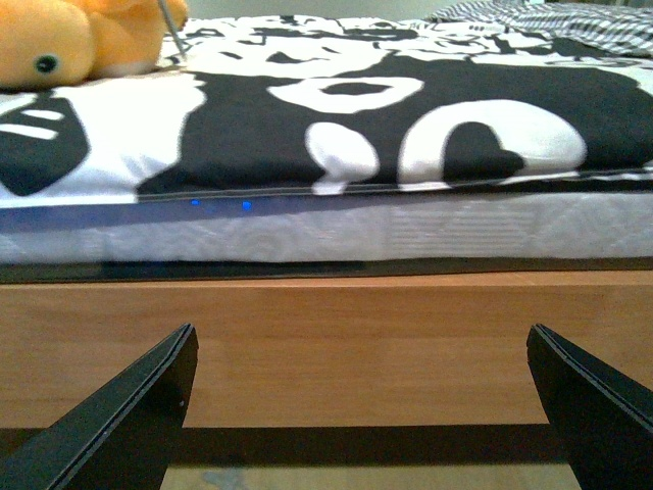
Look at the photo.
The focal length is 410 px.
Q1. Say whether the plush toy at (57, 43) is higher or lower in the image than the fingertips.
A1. Higher.

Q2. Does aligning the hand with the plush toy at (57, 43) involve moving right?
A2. No.

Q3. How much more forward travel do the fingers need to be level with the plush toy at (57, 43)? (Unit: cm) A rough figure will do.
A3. About 25 centimetres.

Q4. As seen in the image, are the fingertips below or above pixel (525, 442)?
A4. Above.

